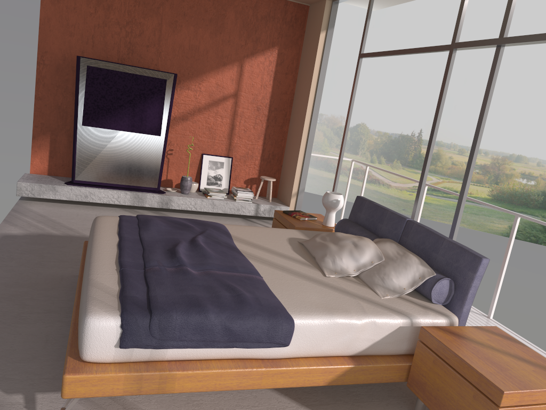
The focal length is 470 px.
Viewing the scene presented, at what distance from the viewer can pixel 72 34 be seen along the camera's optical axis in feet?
19.7

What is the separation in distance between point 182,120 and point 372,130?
1751 cm

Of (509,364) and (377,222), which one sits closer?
(509,364)

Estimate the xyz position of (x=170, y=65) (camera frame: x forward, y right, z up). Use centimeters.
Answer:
(645, -140, 190)

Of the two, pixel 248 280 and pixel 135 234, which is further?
pixel 135 234

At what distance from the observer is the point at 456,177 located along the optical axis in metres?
21.9

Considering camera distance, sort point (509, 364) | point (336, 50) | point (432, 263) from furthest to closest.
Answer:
1. point (336, 50)
2. point (432, 263)
3. point (509, 364)

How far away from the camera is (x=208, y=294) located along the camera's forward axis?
257 centimetres

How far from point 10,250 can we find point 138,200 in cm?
206

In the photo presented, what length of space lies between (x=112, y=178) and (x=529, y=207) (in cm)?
2003

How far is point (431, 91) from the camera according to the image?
71.4ft

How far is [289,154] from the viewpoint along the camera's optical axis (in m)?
7.10

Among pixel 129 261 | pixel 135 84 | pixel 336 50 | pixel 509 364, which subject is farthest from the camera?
pixel 336 50

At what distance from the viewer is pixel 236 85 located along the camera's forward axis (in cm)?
680

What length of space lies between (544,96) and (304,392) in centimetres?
2153

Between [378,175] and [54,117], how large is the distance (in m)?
18.7

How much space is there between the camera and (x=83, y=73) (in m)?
5.78

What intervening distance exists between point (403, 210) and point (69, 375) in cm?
2198

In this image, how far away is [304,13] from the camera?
6.86 meters

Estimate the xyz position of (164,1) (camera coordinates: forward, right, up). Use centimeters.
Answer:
(623, -143, 268)

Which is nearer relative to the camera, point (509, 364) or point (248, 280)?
point (509, 364)

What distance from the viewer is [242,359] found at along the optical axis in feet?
8.35

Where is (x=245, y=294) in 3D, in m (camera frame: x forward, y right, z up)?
(2.62, -0.16, -0.50)
